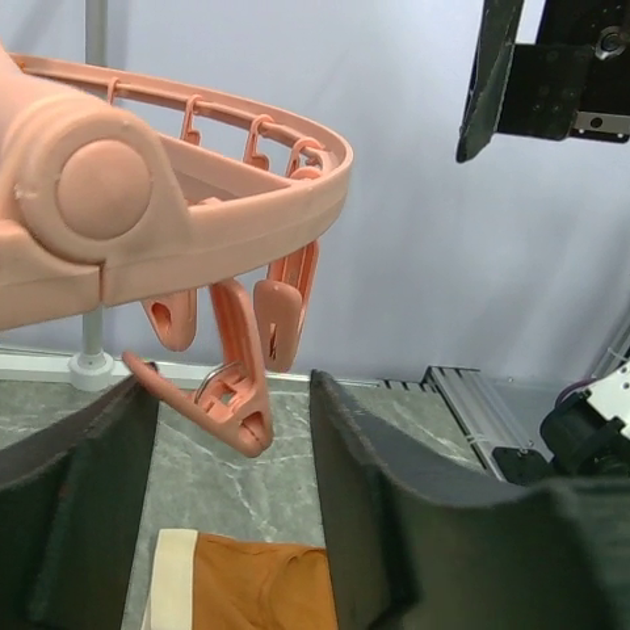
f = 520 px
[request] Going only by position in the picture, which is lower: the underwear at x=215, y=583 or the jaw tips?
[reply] the underwear at x=215, y=583
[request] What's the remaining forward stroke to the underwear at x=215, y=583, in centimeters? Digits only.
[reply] 2.5
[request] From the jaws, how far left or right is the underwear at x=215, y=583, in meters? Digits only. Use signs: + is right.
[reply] -0.027
